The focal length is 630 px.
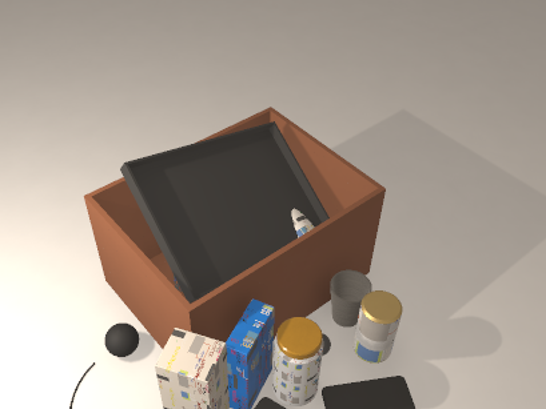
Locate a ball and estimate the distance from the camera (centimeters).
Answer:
[122, 340], 103.2 centimeters

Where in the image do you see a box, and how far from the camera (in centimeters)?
(194, 385), 85.0 centimeters

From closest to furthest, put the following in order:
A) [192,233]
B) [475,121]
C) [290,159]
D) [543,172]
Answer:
[192,233] → [290,159] → [543,172] → [475,121]

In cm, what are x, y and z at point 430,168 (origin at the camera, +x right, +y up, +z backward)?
(35.8, 8.2, -143.9)

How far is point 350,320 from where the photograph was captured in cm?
110.2

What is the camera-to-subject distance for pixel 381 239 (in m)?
1.278

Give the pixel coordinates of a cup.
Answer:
(350, 291)

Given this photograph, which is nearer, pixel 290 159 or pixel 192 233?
pixel 192 233

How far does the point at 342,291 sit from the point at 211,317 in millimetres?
301

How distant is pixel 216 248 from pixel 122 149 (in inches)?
22.09

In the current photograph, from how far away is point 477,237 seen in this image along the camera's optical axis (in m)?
1.286

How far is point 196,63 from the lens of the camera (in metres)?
1.737

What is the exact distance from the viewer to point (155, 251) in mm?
1219

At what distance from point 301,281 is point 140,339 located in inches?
11.80

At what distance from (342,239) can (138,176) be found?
1.146ft

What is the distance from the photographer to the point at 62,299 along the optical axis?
1153 mm

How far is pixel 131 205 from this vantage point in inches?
43.53

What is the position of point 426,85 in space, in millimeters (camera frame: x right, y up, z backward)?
(407, 315, -1681)

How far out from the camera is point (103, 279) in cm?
118.8
